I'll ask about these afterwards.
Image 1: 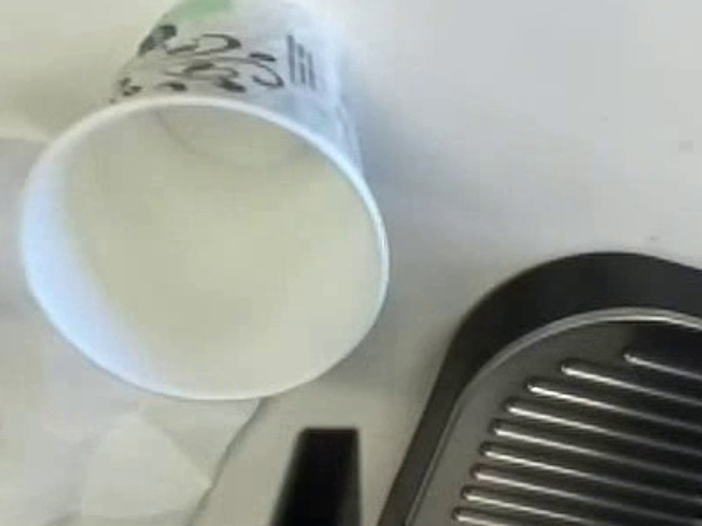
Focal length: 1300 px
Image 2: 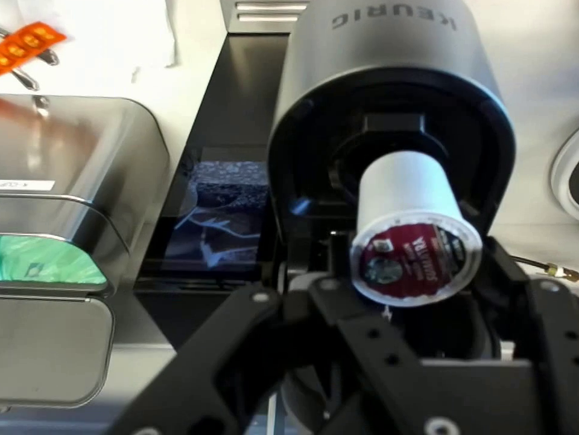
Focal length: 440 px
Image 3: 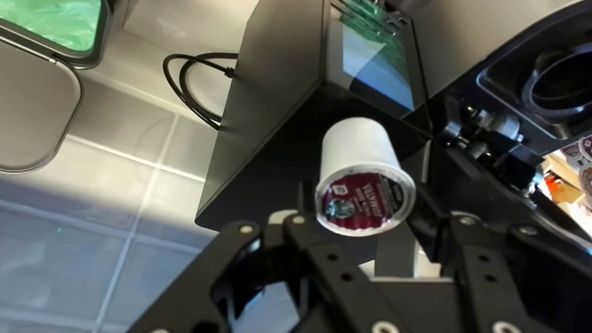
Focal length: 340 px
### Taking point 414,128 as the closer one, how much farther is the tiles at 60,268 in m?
0.155m.

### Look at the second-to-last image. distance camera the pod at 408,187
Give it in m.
0.160m.

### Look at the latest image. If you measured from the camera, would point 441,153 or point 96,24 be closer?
Point 441,153.

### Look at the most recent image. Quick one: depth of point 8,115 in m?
0.291m.

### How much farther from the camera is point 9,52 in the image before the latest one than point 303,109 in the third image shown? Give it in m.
0.325m.

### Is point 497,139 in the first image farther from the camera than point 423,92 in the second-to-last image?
Yes.

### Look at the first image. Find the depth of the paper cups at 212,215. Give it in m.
0.390m.

